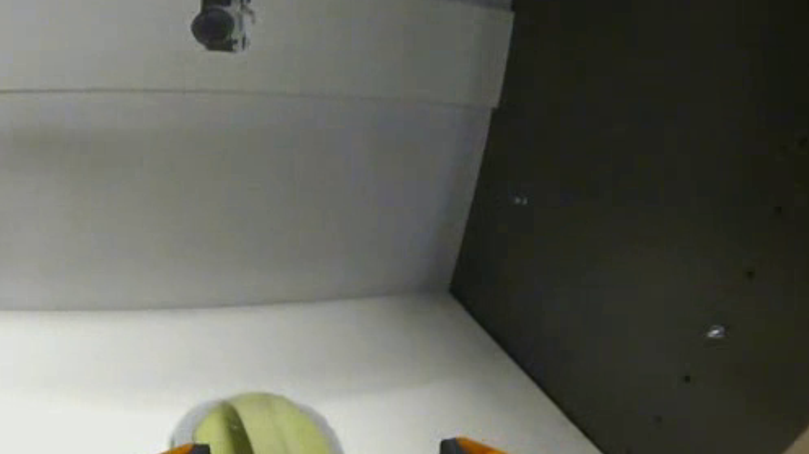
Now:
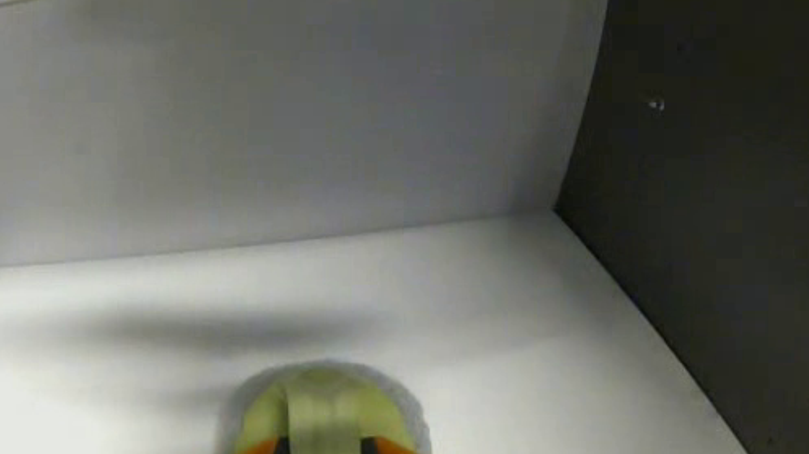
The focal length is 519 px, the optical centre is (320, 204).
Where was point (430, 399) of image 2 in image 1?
[341, 422]
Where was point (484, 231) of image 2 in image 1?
[389, 304]
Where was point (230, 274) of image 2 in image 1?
[178, 328]
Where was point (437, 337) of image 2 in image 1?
[345, 380]
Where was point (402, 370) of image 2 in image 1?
[318, 401]
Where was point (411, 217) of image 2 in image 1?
[327, 290]
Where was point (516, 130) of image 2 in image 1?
[414, 222]
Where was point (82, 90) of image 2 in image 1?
[77, 168]
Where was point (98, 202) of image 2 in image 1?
[75, 261]
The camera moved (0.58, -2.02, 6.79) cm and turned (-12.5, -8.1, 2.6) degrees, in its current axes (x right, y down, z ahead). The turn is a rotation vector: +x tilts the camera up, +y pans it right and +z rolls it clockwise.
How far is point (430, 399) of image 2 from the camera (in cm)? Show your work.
Match in image 1: (341, 422)
Lens distortion: too large to triangulate
Depth ≈ 19.6 cm
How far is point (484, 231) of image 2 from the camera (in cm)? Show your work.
Match in image 1: (389, 304)
Lens distortion: too large to triangulate
Depth ≈ 29.8 cm
